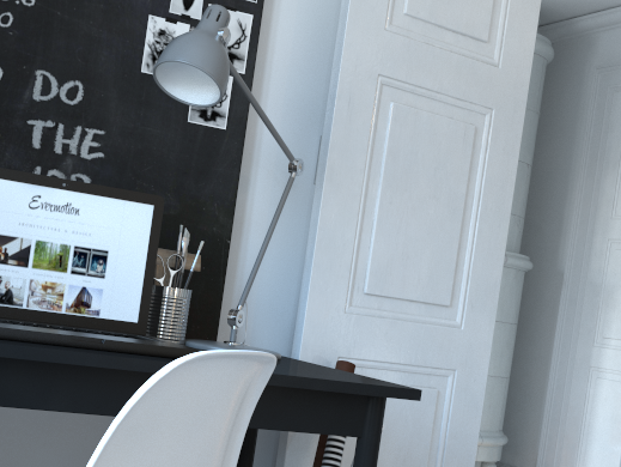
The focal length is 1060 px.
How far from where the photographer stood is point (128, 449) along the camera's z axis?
3.92 feet

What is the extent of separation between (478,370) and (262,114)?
3.40ft

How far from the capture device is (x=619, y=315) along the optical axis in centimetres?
598

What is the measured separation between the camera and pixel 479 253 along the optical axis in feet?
9.75

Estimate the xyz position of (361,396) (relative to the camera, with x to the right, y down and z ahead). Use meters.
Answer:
(0.10, 0.32, 2.05)

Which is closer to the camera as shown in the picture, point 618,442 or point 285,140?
point 285,140

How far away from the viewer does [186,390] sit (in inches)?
48.4

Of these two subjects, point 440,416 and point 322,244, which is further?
point 440,416

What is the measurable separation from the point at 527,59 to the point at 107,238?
1.44 meters

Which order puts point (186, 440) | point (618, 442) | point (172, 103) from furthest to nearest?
point (618, 442)
point (172, 103)
point (186, 440)

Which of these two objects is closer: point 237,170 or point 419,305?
point 237,170

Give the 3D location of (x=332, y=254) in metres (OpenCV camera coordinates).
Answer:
(0.05, 0.05, 2.66)

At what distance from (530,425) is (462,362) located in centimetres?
376

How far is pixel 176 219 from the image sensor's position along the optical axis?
8.44 ft

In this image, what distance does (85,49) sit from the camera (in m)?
2.46

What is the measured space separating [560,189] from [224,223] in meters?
4.36

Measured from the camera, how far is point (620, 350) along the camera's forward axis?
234 inches

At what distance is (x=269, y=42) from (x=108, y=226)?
83 centimetres

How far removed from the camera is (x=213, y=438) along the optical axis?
132 centimetres

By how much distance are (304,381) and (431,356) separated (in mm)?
1006

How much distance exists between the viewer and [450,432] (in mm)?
2931

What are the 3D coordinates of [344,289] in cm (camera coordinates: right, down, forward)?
(8, 14, 268)

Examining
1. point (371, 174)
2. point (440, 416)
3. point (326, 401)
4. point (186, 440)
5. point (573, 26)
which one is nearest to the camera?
point (186, 440)
